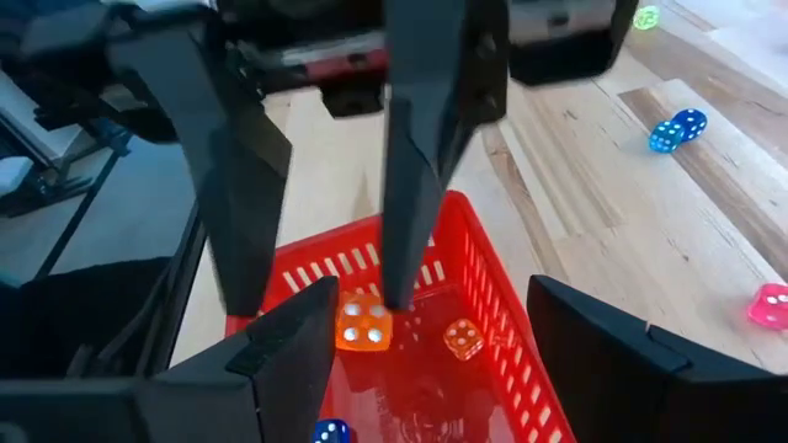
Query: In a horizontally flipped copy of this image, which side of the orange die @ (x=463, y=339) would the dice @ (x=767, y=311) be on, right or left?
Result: left
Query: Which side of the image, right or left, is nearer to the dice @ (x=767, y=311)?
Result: right
